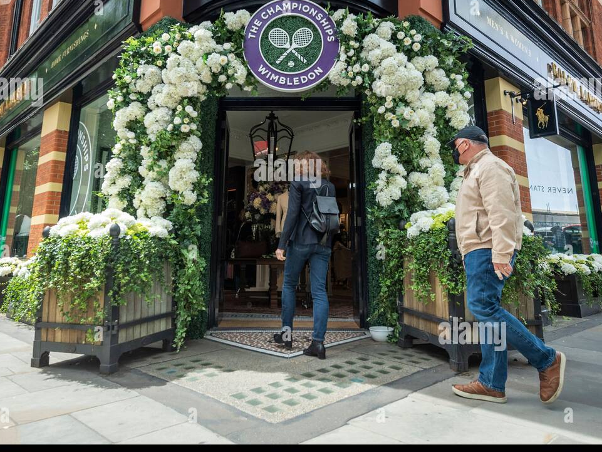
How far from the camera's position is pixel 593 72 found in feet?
36.1

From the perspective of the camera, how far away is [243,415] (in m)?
2.67

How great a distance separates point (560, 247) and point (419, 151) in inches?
268

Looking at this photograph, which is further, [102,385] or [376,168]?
[376,168]

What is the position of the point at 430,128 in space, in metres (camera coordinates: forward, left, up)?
(5.03, -1.60, 1.21)

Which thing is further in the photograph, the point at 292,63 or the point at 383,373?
the point at 292,63

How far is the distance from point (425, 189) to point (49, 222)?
7.03m

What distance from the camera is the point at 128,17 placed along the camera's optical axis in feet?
18.5

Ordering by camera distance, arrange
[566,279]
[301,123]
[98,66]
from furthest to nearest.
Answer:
1. [301,123]
2. [566,279]
3. [98,66]

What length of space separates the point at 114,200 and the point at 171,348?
2.00 m

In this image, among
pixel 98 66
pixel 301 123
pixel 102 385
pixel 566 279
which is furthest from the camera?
pixel 301 123

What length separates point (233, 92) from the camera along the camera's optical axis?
244 inches

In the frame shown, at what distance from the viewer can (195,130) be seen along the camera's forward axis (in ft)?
16.2

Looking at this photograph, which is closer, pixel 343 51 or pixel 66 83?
pixel 343 51

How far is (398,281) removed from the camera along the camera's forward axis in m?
4.78

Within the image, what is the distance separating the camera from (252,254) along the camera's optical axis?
7.58 m

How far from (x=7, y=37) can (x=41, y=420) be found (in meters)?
14.4

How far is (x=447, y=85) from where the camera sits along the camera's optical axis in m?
5.17

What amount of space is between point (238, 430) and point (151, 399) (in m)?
0.88

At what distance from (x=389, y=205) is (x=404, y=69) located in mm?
1667

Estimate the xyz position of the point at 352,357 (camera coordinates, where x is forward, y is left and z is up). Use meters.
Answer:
(4.18, -0.51, -1.31)

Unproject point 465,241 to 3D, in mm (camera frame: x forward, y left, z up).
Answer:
(3096, -1234, -108)

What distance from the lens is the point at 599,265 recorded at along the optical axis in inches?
328
